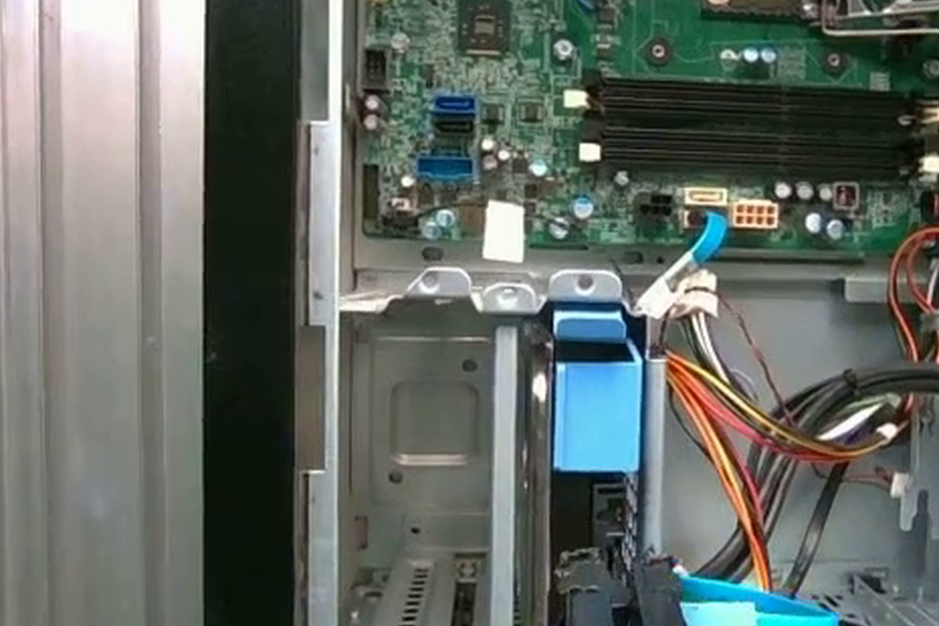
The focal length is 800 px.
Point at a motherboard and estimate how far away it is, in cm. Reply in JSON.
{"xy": [639, 25], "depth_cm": 33.1}
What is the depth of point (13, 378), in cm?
33.3
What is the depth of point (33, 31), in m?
0.328
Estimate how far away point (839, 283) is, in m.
0.354
